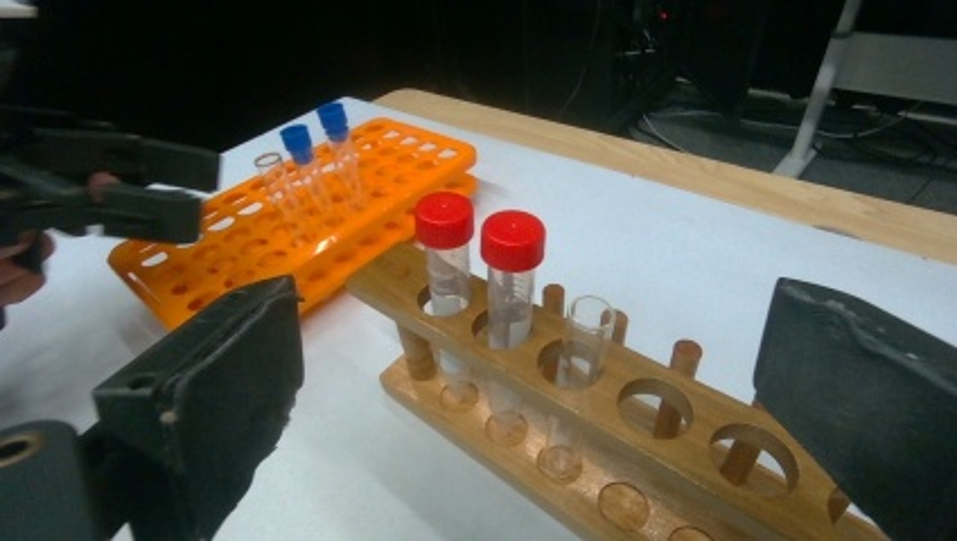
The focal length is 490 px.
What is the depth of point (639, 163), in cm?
47.4
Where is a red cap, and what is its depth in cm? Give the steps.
Pixel: (513, 231)
Edges: (481, 241), (542, 241)
Size in the image = 542 − 481 = 61 px
Real size ≈ 1.9 cm
Distance = focal length × real size / size in the image = 490 × 1.9 / 61 = 15.3 cm
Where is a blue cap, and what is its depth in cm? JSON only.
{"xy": [296, 140], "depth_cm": 27.8}
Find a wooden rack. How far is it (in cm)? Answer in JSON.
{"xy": [698, 472], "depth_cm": 13.6}
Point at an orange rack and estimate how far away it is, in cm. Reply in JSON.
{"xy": [416, 163], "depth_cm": 37.3}
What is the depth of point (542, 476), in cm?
21.2
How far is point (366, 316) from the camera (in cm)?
32.0
